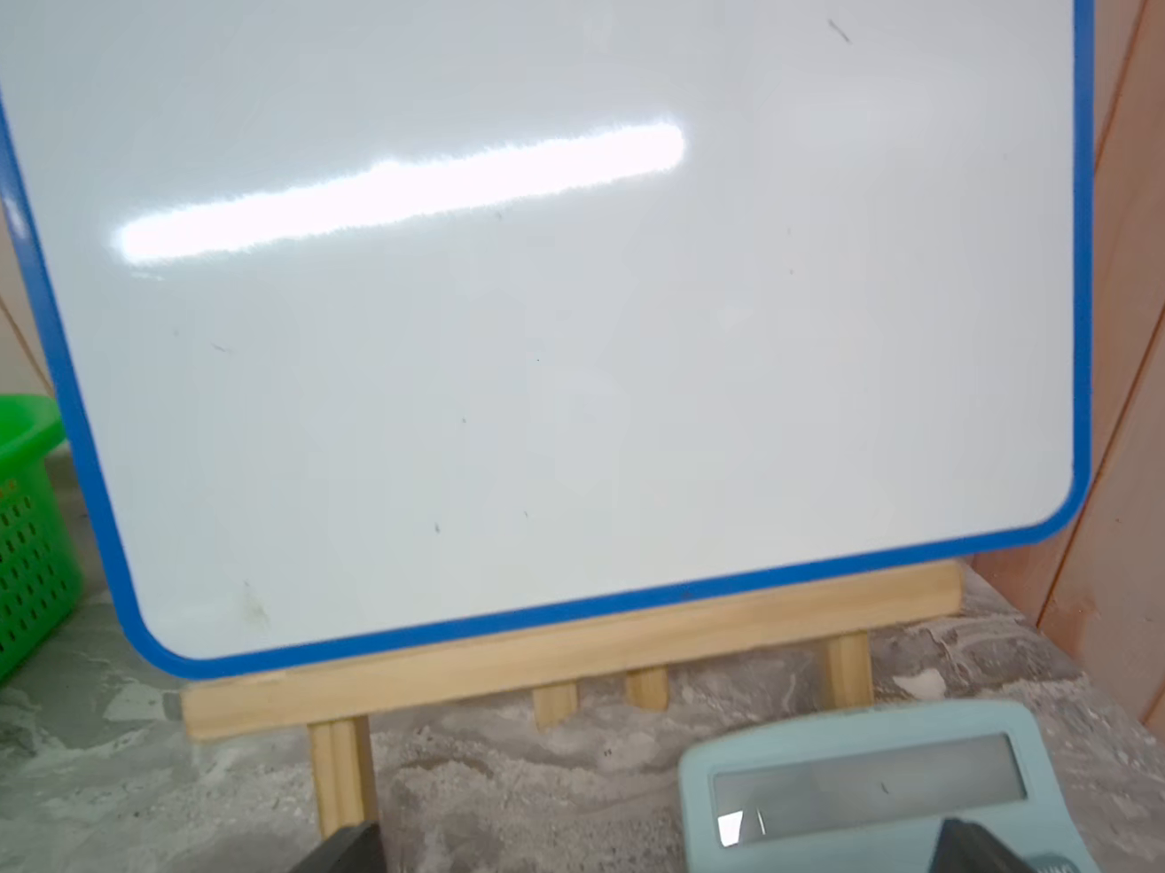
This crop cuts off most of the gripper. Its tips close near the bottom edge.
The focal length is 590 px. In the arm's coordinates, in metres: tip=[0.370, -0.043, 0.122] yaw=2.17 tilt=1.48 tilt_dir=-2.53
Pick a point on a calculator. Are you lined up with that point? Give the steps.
Calculator: pixel (820, 865)
Spot straight below the gripper: below the image
Gap right in the image ≈ 0.039 m
Gap up in the image ≈ 0.047 m
Image right, in the arm's axes = (cos(yaw), sin(yaw)) = (cos(2.17), sin(2.17)) = (-0.564, 0.826)
Image up, in the arm's axes = (-sin(yaw), cos(yaw)) = (-0.826, -0.564)
Move = gap right × image right + gap up × image up = 0.039 × (-0.564, 0.826) + 0.047 × (-0.826, -0.564) = (-0.061, 0.006) m
Goal = tip + move = (0.370, -0.043) + (-0.061, 0.006) = (0.309, -0.037) m
Length of the move = √((-0.061)² + 0.006²) = 0.061 m
Lined up (within 0.02 m)? 0.061 ≥ 0.02, so no
